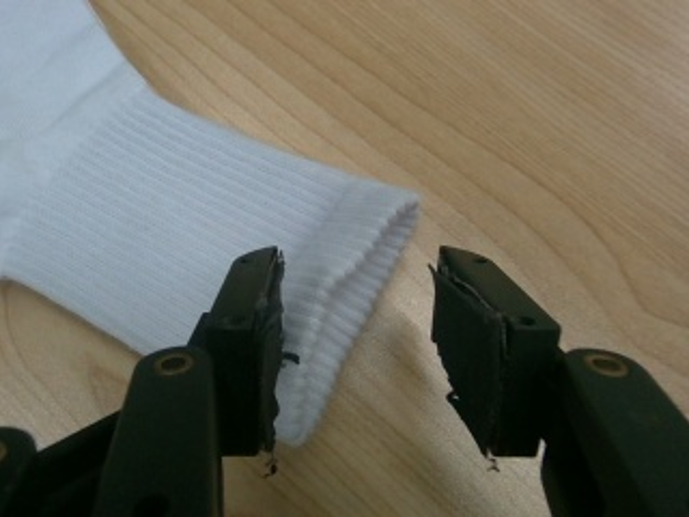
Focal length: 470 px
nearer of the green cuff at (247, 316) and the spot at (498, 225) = no green cuff visible
ribbed cuff (x, y) = (336, 268)
the spot at (108, 274) depth (from camera) = 0.127m
